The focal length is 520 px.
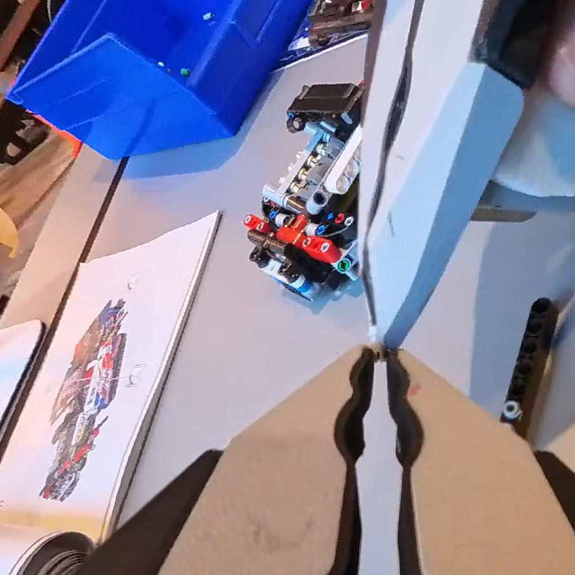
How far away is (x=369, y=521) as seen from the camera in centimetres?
18.2

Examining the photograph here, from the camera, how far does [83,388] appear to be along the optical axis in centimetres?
41.2

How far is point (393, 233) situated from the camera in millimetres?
124

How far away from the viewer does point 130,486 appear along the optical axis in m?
0.310

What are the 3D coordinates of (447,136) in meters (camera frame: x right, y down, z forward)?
(0.034, -0.030, 0.113)

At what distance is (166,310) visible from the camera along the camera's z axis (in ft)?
1.269

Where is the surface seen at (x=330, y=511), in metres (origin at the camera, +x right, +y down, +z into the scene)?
(0.007, 0.036, 0.077)

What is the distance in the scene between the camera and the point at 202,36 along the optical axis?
66.3 centimetres

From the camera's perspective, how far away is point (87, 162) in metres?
0.746

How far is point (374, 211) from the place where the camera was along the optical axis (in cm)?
14.1

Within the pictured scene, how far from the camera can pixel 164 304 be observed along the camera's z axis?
1.301ft
